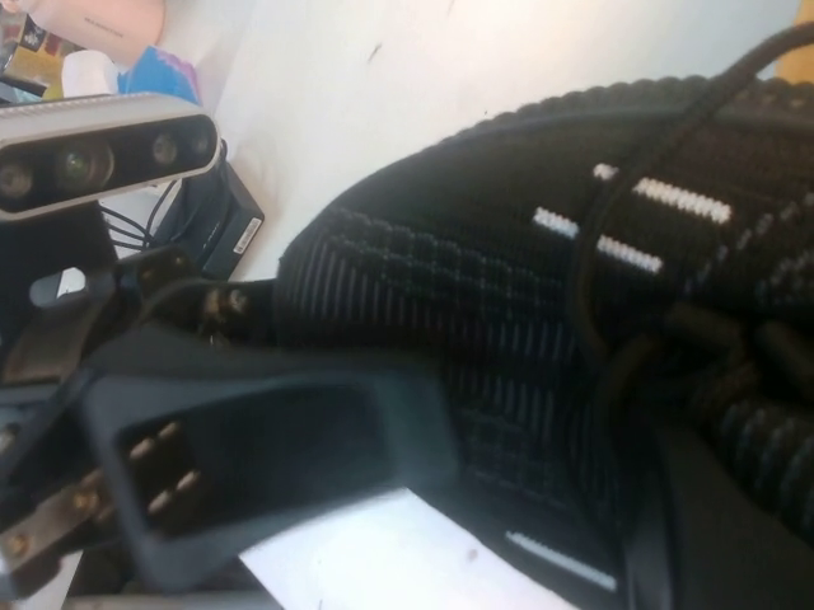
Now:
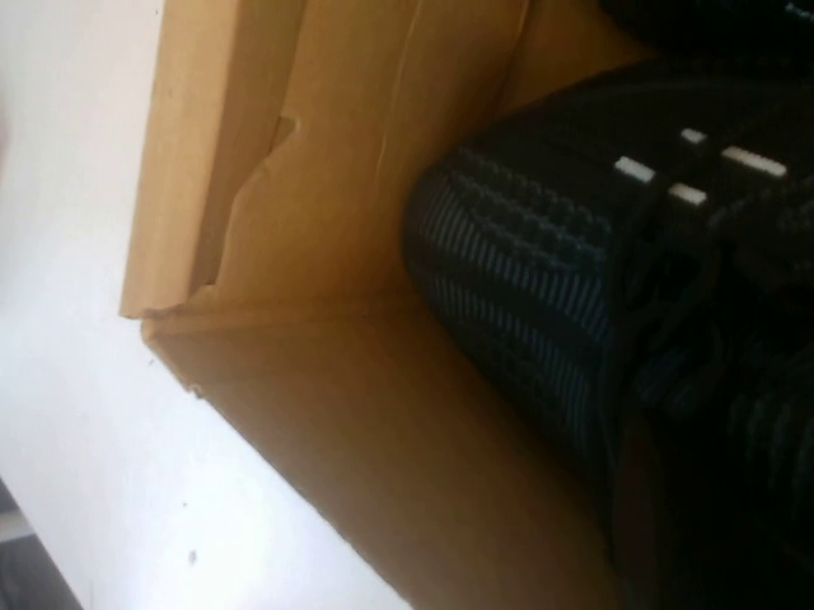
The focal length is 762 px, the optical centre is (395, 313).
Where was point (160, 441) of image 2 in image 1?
hidden
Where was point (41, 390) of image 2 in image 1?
hidden
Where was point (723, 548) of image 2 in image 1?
on the gripper
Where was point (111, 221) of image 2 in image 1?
hidden
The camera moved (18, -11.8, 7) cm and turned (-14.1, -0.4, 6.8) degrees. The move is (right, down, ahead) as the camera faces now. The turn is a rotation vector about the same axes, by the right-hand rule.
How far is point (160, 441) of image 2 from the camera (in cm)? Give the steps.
Match in image 1: hidden, so can't triangulate
Depth: about 45.9 cm
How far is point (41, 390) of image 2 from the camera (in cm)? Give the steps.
Match in image 1: hidden, so can't triangulate
Depth: about 58.1 cm
